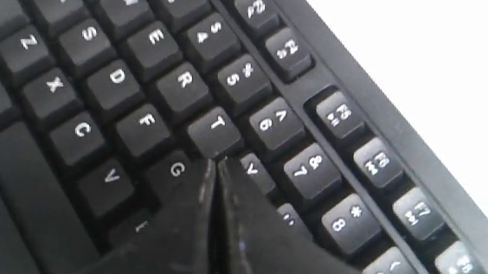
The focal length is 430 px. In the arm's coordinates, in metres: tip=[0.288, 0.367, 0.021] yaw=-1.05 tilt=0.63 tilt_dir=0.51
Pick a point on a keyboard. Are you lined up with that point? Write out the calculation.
Keyboard: pixel (86, 90)
Going straight down, the gripper lands at: (214, 211)
Error right in the picture ≈ -0.043 m
Error up in the picture ≈ 0.039 m
Picture right, in the arm's axes = (cos(yaw), sin(yaw)) = (cos(-1.05), sin(-1.05)) = (0.498, -0.867)
Picture up, in the arm's axes = (-sin(yaw), cos(yaw)) = (0.867, 0.498)
Move = error right × picture right + error up × picture up = -0.043 × (0.498, -0.867) + 0.039 × (0.867, 0.498) = (0.012, 0.057) m
Goal = tip + move = (0.288, 0.367) + (0.012, 0.057) = (0.300, 0.424) m
Distance to move = √(0.012² + 0.057²) = 0.058 m
Lined up (within 0.02 m)? 0.058 ≥ 0.02, so no
